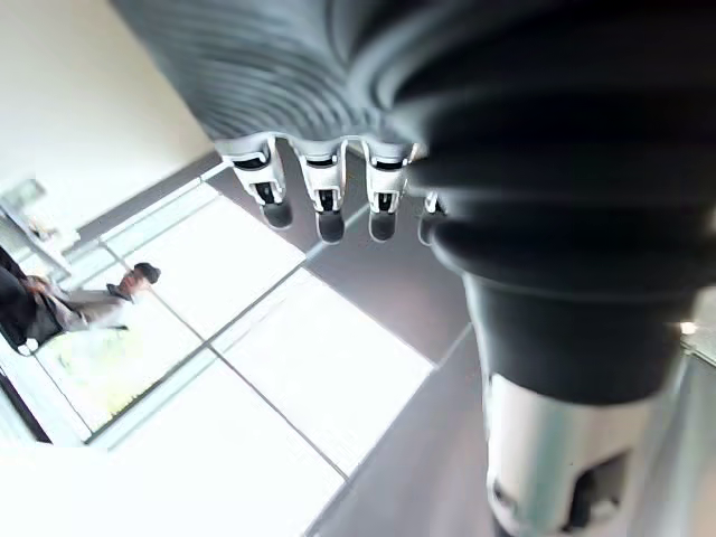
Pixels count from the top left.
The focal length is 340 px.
Tell me the distance from the camera to the surface at <648, 131>.

44 mm.

Is the surface at <546, 478> less than 42 mm away from where the picture was taken? Reply YES or NO.

NO.

How much distance separates the camera from the surface at <274, 111>?

80 mm.

